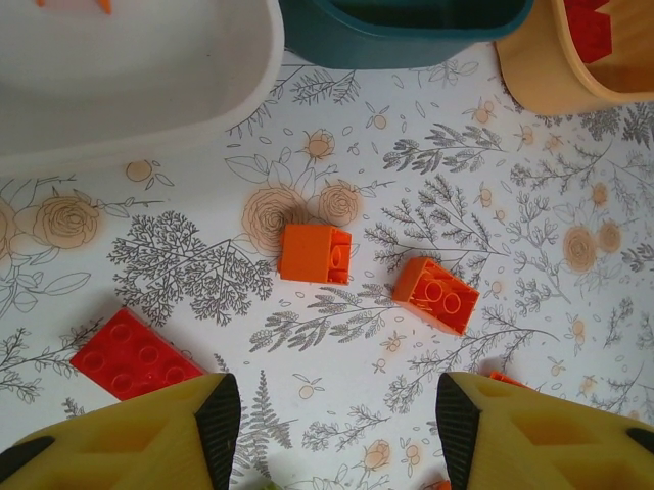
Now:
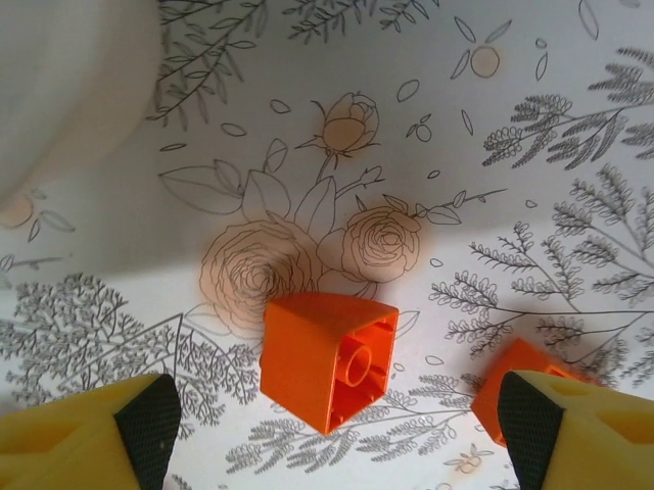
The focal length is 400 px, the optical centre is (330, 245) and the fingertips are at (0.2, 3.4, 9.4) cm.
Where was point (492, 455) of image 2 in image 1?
[405, 338]
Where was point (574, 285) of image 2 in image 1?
[433, 233]
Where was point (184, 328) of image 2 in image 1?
[230, 248]
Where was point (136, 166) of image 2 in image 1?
[213, 153]
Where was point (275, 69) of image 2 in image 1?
[286, 114]
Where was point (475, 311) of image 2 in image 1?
[387, 246]
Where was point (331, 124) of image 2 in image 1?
[312, 142]
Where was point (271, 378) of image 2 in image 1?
[288, 265]
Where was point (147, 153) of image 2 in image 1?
[220, 147]
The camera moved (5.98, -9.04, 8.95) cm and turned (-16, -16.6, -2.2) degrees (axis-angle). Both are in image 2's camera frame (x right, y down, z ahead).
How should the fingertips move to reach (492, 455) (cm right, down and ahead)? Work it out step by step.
Same point in image 1: (405, 338)
Lens distortion: small
With the camera's turn undone = (405, 338) rotated by (16, 16.6, 2.2) degrees = (530, 233)
Shift in y = 233 - 455 = -222 px
Pixels from centre = 233 - 245 = -12 px
Depth = (focal length * move down - pixels from centre * move ahead) / shift = (400 * (-9.04) - (-12) * 8.95) / (-222) = (-3616 - (-107.4)) / (-222) = -3508.6 / (-222) = 15.8 cm
Right of the camera = (x - centre x) * depth / focal length = (492 - 330) * 15.8 / 400 = 6.4 cm
Down from the camera = (y - centre y) * depth / focal length = (455 - 245) * 15.8 / 400 = 8.3 cm
Offset = (right, down, depth) - fingertips = (6.4, 8.3, 15.8) - (0.2, 3.4, 9.4) = (6.2, 4.9, 6.4) cm
Between the fingers? no
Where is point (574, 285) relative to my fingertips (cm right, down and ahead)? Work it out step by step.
Same point in image 1: (433, 233)
Lens distortion: small
With the camera's turn undone = (433, 233) rotated by (16, 16.6, 2.2) degrees = (584, 114)
Shift in y = 114 - 285 = -171 px
Pixels from centre = 114 - 245 = -131 px
Depth = (focal length * move down - pixels from centre * move ahead) / shift = (400 * (-9.04) - (-131) * 8.95) / (-171) = (-3616 - (-1172.45)) / (-171) = -2443.55 / (-171) = 14.3 cm
Right of the camera ≈ 8.9 cm
Down from the camera ≈ 1.4 cm
Offset = (right, down, depth) - fingertips = (8.9, 1.4, 14.3) - (0.2, 3.4, 9.4) = (8.7, -2.0, 4.9) cm
Between the fingers? no
